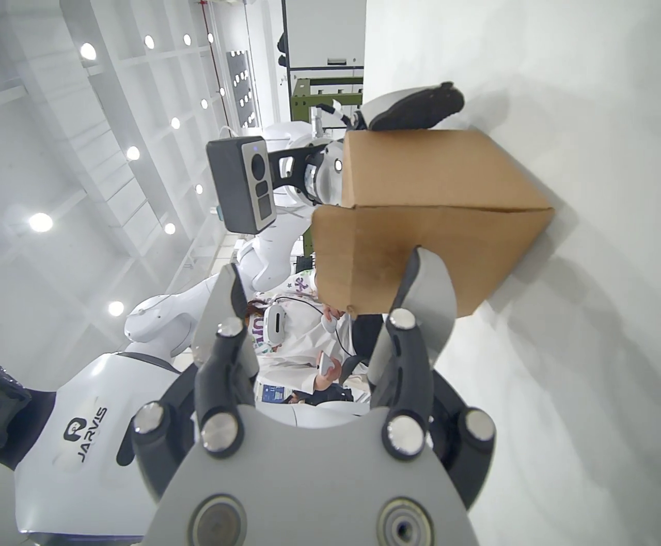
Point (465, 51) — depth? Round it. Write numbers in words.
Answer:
Sixteen centimetres.
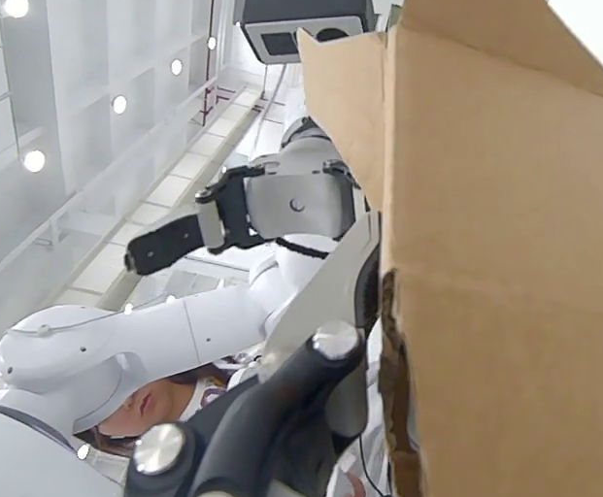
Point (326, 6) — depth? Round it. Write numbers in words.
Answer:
Twenty-two centimetres.
